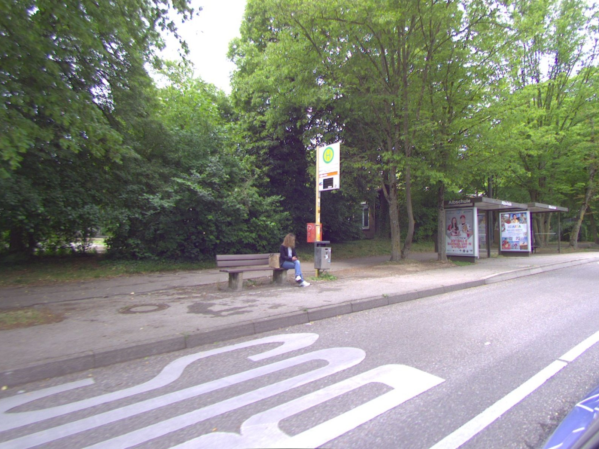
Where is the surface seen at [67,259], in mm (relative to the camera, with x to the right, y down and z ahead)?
(-8502, 1220, 13444)

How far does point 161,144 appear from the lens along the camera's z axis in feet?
51.6

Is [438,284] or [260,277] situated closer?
[438,284]

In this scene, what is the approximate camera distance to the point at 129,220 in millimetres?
12857

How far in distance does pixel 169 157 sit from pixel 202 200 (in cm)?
476

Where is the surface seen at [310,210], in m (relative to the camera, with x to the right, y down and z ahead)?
(0.54, -0.68, 18.02)

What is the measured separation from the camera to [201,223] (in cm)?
1365

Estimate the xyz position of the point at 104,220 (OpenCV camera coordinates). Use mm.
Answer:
(-6220, -122, 11686)

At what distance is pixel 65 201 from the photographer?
1129 centimetres

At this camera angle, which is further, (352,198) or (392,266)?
(352,198)

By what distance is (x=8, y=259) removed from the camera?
11497 millimetres

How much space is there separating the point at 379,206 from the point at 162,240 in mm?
17725

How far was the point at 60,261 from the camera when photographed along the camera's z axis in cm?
1263

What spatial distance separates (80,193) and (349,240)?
15268 millimetres

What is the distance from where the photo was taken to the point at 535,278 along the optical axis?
10308 millimetres

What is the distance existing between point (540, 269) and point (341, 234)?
1079cm

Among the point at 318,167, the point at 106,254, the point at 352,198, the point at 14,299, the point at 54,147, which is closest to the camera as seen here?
the point at 14,299

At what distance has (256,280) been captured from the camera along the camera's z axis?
31.2ft

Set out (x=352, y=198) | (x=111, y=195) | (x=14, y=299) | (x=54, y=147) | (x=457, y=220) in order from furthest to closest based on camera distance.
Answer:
1. (x=352, y=198)
2. (x=457, y=220)
3. (x=111, y=195)
4. (x=54, y=147)
5. (x=14, y=299)

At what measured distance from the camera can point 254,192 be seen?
1499cm

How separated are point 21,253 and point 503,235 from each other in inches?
803

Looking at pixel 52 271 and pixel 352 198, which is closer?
pixel 52 271

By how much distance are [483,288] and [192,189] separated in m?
9.75
